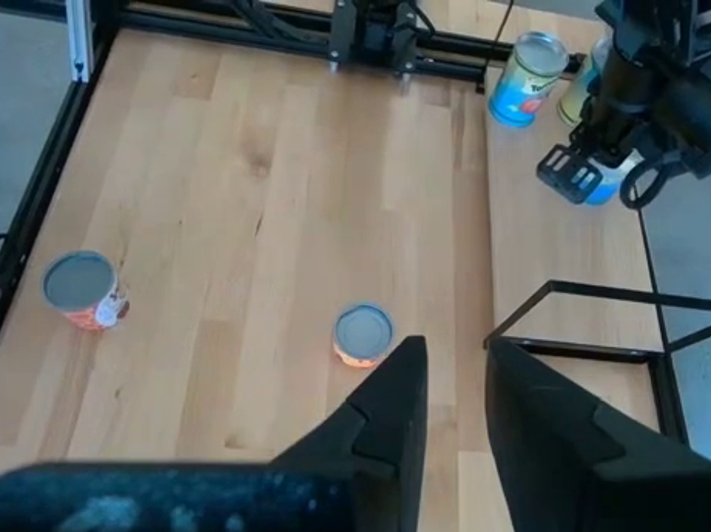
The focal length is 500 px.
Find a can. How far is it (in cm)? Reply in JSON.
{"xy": [540, 56], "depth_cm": 59.1}
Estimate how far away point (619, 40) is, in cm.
37.0
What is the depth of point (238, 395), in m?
0.508
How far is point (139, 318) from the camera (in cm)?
52.4
